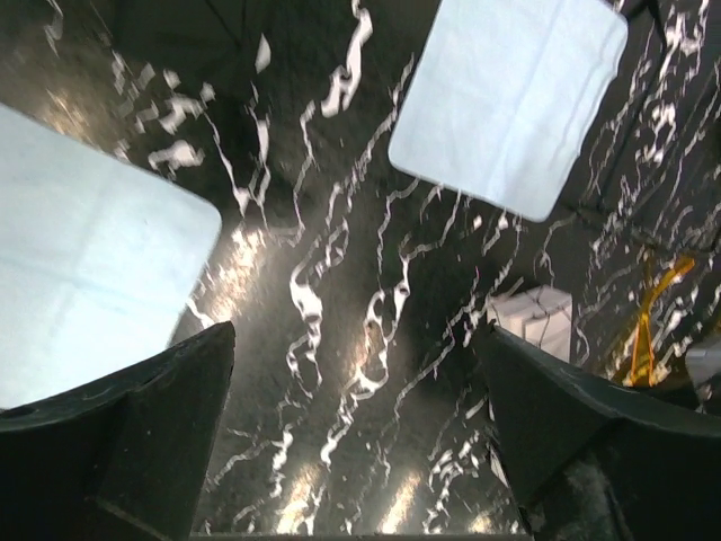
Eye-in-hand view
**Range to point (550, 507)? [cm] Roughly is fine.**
10 cm from the camera.

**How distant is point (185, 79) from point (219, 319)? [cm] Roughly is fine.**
Around 12 cm.

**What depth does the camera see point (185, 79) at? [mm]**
197 mm from the camera.

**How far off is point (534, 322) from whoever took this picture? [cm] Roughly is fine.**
Close to 30 cm.

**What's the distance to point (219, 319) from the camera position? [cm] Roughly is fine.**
About 24 cm from the camera.

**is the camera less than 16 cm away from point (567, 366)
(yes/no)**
Yes

